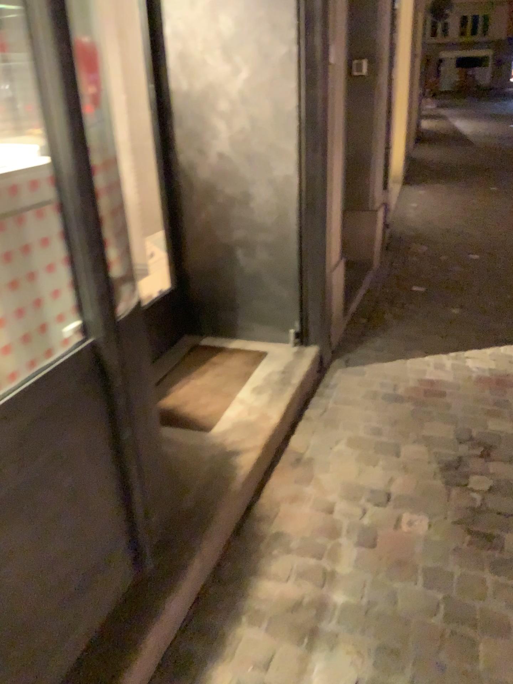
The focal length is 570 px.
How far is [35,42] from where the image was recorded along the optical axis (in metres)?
1.05

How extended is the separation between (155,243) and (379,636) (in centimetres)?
197

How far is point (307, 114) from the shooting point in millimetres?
2424

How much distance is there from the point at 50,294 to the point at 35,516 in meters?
0.55

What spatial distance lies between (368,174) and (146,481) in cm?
315

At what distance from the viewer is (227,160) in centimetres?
256

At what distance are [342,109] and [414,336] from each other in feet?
5.45

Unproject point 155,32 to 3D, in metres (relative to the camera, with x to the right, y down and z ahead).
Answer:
(-0.43, -1.28, 2.43)

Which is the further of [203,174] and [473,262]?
[473,262]

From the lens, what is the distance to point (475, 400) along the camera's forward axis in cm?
257

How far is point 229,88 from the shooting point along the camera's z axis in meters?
2.43

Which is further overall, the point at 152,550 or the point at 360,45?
the point at 360,45

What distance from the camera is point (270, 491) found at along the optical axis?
6.61 feet

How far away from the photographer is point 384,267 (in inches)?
176

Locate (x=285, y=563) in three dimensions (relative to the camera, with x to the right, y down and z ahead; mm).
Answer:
(91, 683, 1706)

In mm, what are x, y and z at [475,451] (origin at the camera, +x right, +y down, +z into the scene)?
(854, 454, 2219)

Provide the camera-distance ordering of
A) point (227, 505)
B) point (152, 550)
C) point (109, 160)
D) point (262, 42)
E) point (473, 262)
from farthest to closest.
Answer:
point (473, 262), point (109, 160), point (262, 42), point (227, 505), point (152, 550)

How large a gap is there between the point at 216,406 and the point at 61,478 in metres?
1.15

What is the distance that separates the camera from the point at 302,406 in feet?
8.30

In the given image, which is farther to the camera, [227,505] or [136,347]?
[227,505]

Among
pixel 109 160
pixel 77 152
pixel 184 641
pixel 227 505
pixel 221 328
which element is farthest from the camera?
pixel 221 328

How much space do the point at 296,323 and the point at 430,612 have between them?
150 centimetres

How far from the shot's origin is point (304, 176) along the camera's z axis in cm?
252
